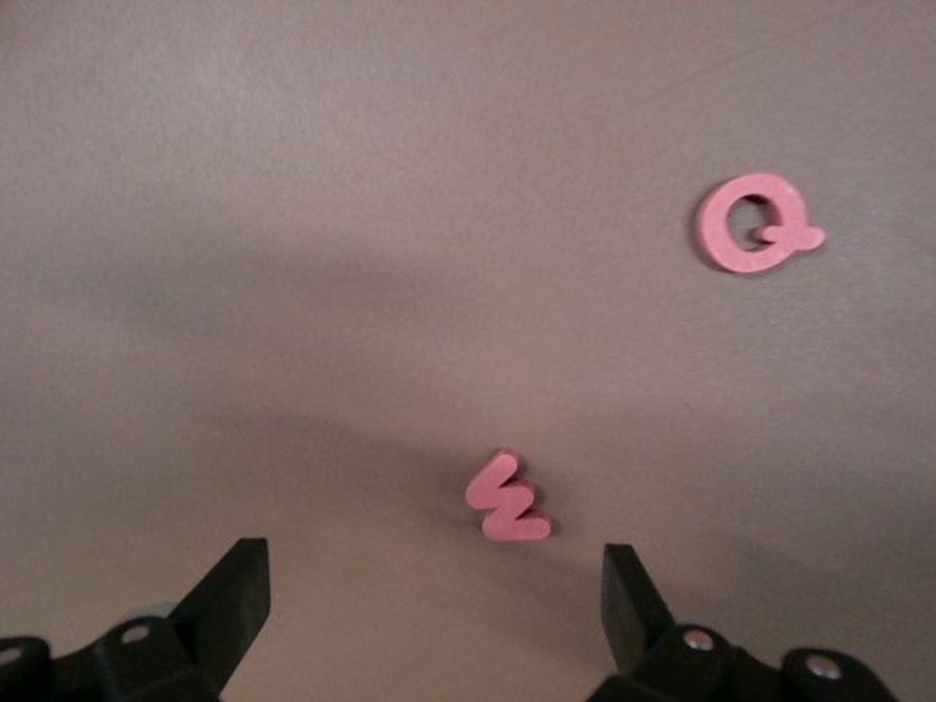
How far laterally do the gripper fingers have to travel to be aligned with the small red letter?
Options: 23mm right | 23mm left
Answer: 23mm right
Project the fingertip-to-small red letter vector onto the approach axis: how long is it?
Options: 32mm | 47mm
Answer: 47mm
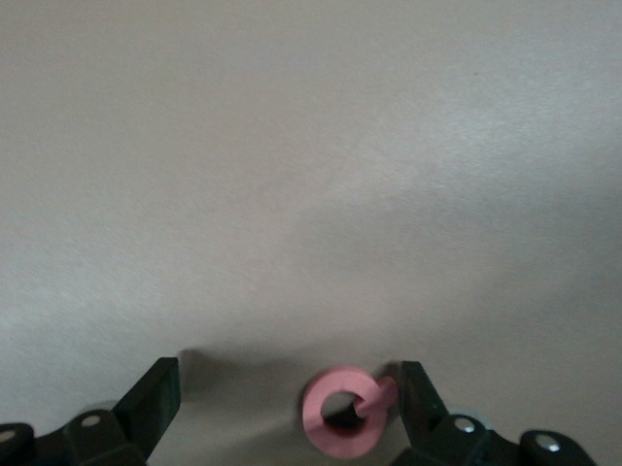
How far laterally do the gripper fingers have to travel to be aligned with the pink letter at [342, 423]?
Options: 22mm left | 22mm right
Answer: 22mm right
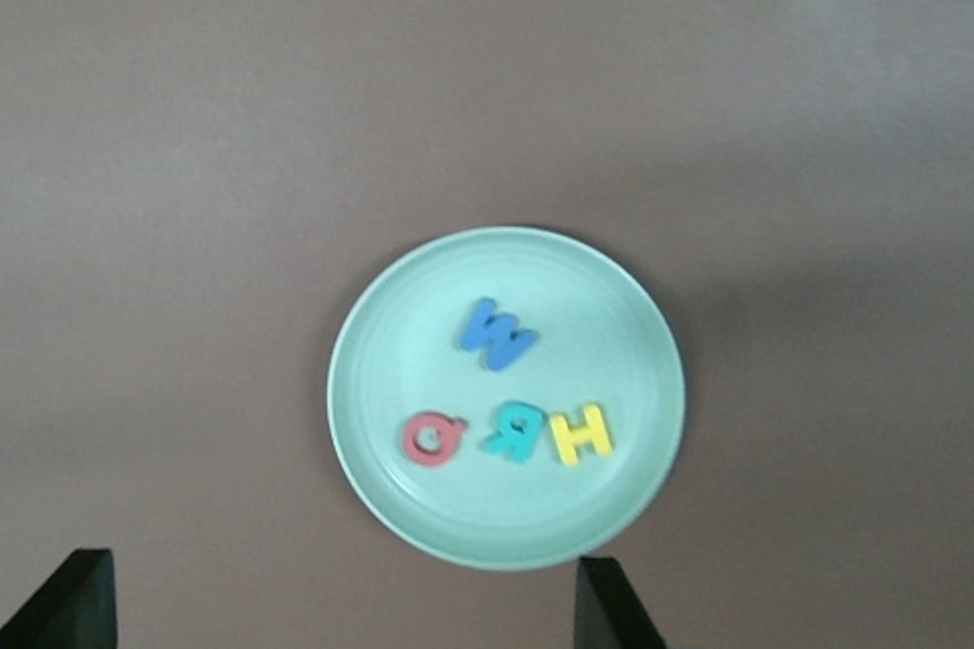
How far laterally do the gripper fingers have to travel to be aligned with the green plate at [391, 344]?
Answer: 7mm right
